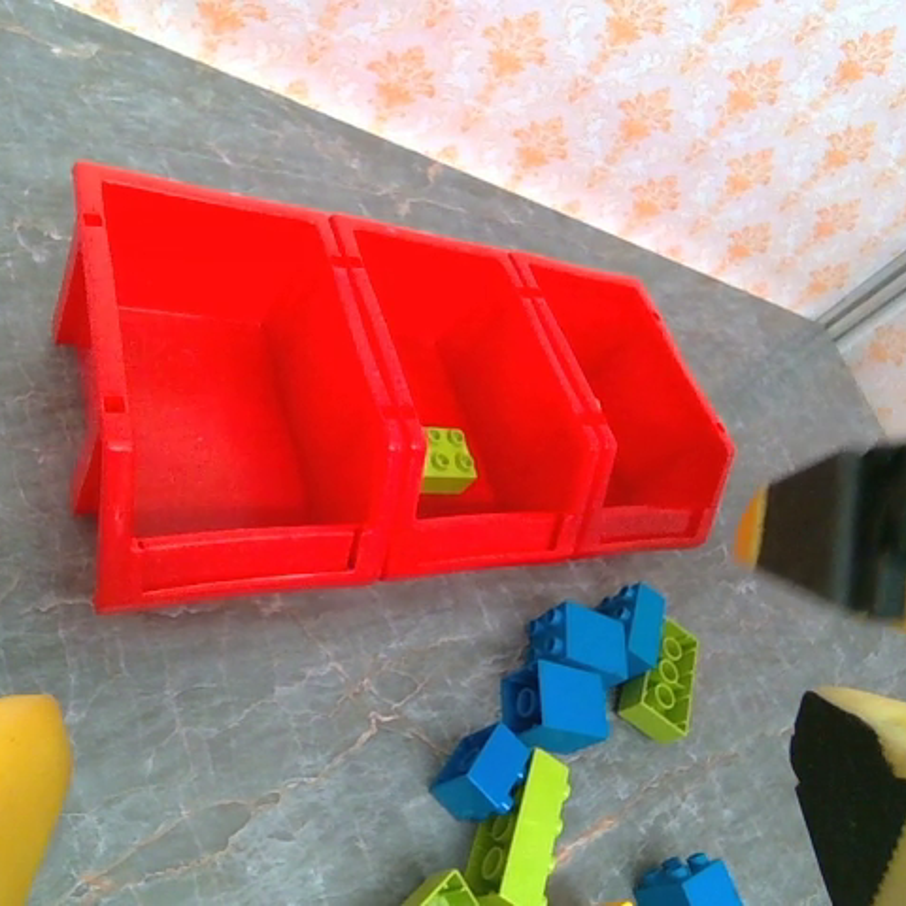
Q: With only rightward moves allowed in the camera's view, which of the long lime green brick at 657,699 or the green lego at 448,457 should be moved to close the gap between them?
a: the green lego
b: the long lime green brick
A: a
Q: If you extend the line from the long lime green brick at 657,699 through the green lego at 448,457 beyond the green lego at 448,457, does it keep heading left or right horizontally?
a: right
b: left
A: b
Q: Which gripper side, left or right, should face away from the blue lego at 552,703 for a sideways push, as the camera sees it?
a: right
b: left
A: b
